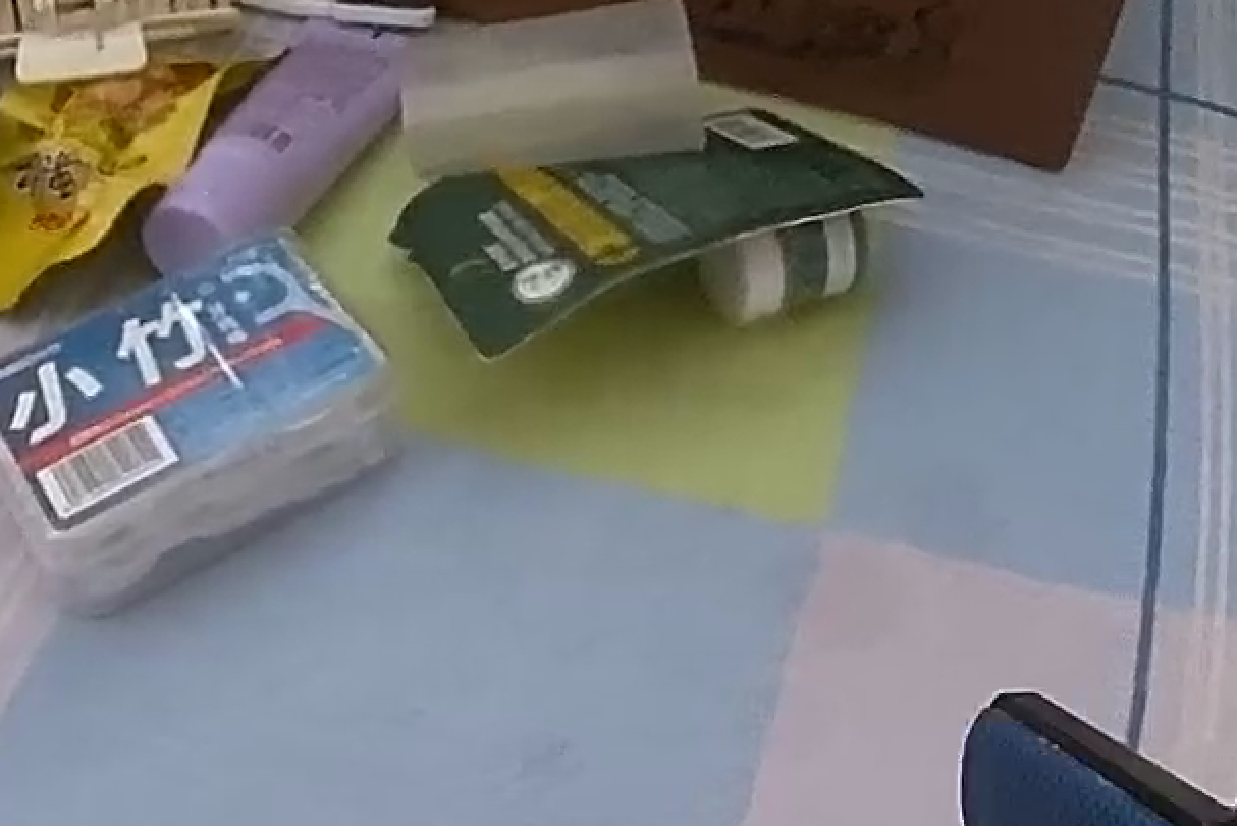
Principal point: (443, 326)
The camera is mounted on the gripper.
Where is the small blue card pack located with respect to the camera? Answer as x, y, z in millimetres, with axes x forward, y right, z up.
(310, -51, -11)
